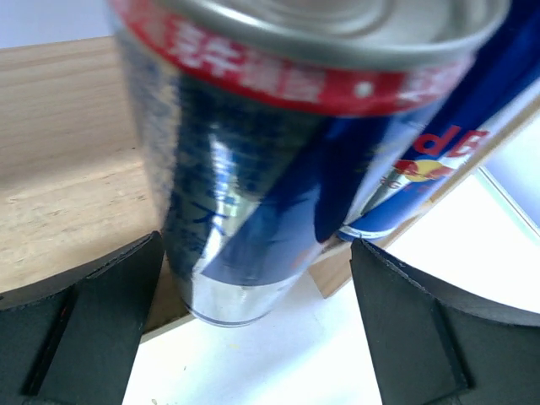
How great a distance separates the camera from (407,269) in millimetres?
104

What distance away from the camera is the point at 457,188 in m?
0.496

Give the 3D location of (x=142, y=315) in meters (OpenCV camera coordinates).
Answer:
(-0.049, 0.043, 0.127)

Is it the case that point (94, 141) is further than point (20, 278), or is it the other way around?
point (94, 141)

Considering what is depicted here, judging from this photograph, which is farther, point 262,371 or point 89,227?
point 262,371

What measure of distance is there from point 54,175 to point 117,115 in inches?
1.94

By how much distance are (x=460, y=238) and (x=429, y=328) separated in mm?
436

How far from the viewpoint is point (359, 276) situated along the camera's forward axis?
0.136m

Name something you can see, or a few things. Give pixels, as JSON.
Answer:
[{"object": "red-rimmed can", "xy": [245, 169]}]

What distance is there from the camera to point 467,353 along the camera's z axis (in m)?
0.062

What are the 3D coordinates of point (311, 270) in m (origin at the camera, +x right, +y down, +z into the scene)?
(0.049, 0.075, 0.375)

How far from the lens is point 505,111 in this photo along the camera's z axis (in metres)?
0.094

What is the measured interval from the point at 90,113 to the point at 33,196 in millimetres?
58

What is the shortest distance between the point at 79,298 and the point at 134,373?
0.268 meters

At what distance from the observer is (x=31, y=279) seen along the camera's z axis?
13.6 centimetres

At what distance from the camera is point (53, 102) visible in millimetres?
185

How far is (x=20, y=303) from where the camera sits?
0.072m

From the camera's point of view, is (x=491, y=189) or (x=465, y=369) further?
(x=491, y=189)
